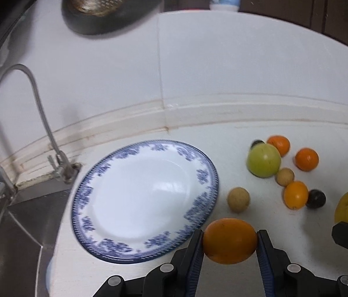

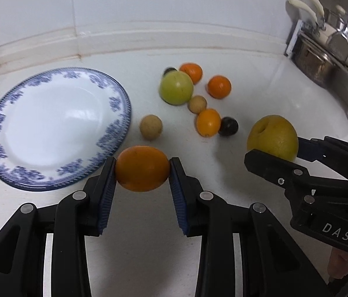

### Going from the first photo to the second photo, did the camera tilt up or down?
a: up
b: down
b

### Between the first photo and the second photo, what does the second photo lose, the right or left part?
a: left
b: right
a

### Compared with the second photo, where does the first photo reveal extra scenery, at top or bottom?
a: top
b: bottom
a

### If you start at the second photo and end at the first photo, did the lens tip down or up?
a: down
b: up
b

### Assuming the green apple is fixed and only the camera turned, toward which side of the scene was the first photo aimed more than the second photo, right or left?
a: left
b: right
a

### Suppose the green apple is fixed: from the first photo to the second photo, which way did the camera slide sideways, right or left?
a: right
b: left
a

